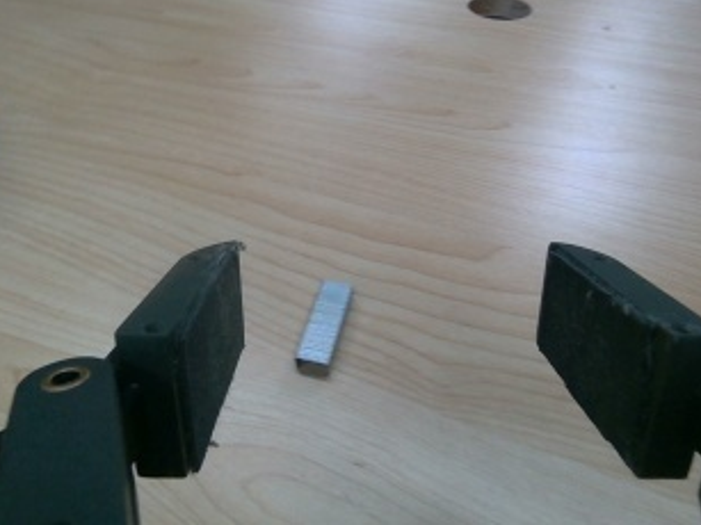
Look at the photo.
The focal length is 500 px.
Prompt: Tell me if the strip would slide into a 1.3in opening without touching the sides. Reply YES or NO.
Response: YES

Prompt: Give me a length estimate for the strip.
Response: 1.5in

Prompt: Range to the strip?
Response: 7.2in

